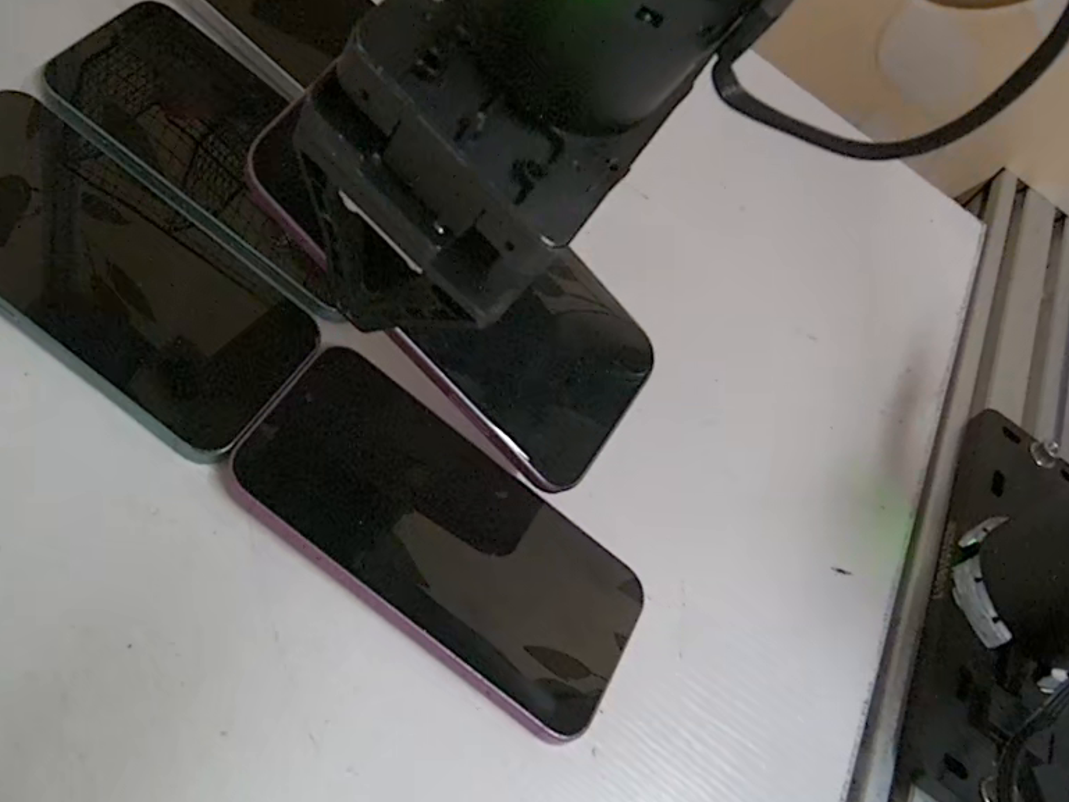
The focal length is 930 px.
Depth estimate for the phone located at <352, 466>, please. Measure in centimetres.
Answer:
32.3 centimetres
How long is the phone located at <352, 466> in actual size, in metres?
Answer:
0.145 metres
